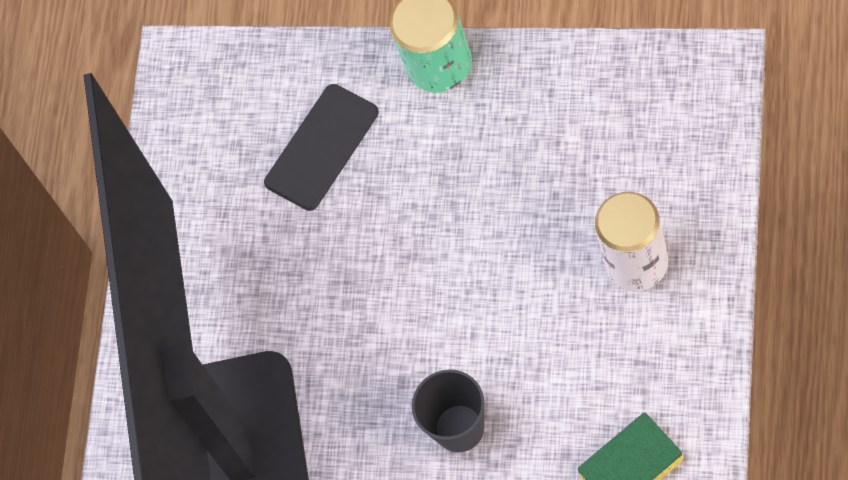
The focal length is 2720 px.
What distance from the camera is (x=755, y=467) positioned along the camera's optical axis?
11.594 feet

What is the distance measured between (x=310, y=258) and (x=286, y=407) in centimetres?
17.3

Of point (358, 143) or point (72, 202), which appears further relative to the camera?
point (72, 202)

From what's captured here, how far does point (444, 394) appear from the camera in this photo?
281.0cm

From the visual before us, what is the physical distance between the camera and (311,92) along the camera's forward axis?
300.5 cm

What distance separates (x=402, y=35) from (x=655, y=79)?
0.927 ft

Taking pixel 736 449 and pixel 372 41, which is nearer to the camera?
pixel 736 449

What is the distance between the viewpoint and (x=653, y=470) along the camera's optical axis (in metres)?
2.76

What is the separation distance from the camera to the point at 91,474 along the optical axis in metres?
2.88

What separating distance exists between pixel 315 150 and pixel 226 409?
355mm

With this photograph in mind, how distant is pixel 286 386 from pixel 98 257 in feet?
3.24

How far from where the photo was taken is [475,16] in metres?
3.84

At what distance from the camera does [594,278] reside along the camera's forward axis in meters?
2.87

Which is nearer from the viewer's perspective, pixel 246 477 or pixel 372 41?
pixel 246 477

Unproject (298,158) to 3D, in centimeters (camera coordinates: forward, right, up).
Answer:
(296.8, -13.7, 8.9)

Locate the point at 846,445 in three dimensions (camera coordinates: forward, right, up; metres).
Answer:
(3.525, 0.548, -0.267)

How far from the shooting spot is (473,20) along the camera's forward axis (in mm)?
3842
